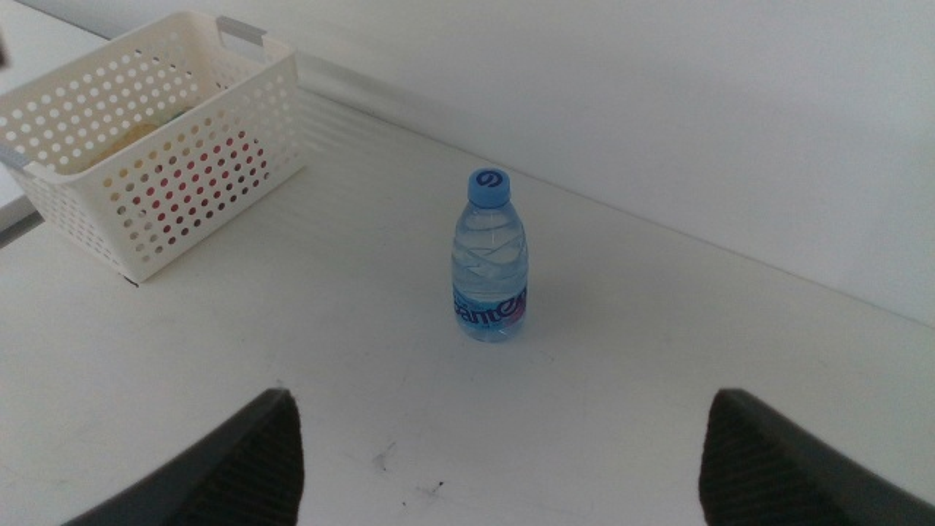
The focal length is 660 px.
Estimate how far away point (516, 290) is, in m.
0.55
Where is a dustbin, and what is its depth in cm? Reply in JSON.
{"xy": [146, 139], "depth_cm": 56.0}
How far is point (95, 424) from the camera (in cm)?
54.1
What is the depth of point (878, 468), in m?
0.51
